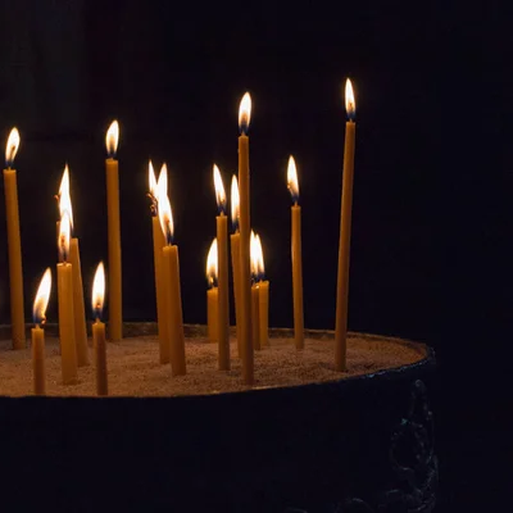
Operator: What's the z-distance of the candle seen at 346,235 from the camera? A rough figure will do.
Robot: From the viewpoint of this photo, the candle seen at 346,235 is 1.07 metres away.
Operator: The candle seen at 346,235, length end to end? A rough figure will do.
Robot: The longest measurement of the candle seen at 346,235 is around 0.19 metres.
